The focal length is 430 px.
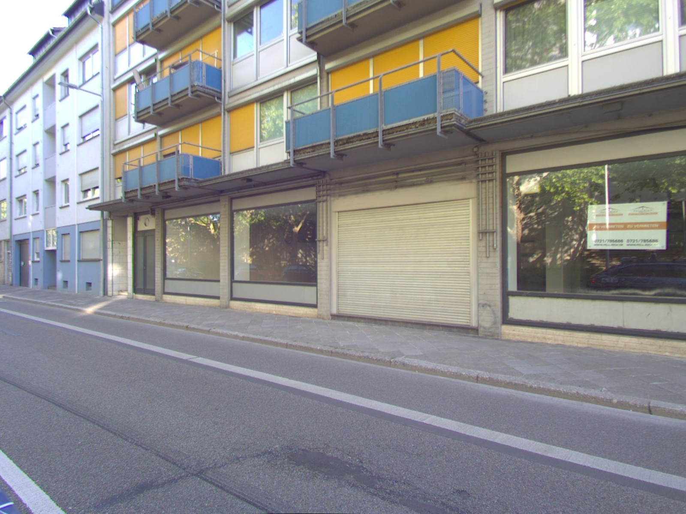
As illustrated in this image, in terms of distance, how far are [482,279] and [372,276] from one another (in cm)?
252

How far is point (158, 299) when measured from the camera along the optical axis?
50.1 ft

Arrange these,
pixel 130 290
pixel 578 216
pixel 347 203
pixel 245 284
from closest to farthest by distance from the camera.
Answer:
pixel 347 203
pixel 245 284
pixel 578 216
pixel 130 290

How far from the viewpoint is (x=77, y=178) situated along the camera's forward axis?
2008cm

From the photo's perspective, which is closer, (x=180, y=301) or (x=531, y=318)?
(x=531, y=318)

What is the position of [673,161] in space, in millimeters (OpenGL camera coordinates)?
(5275, 1483, -7291)

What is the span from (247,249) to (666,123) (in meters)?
10.4

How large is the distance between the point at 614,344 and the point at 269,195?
8456 mm

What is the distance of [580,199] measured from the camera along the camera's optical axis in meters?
13.5

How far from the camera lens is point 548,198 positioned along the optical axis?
489 inches

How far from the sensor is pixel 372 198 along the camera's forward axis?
9.83 metres

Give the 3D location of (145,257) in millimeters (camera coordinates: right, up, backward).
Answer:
(-7654, -28, -15996)

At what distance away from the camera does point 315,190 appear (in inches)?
427

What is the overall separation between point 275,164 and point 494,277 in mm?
5493

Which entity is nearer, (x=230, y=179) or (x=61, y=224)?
(x=230, y=179)

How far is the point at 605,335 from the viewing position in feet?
23.4

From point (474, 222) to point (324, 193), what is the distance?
12.2ft

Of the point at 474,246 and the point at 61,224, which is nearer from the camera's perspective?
the point at 474,246

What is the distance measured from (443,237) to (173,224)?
10881mm

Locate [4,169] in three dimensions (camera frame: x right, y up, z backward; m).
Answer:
(-24.06, 6.04, -28.64)

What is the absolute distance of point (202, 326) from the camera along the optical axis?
33.2ft

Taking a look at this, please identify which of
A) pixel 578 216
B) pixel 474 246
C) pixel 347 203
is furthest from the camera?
pixel 578 216

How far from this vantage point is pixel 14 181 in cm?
2692
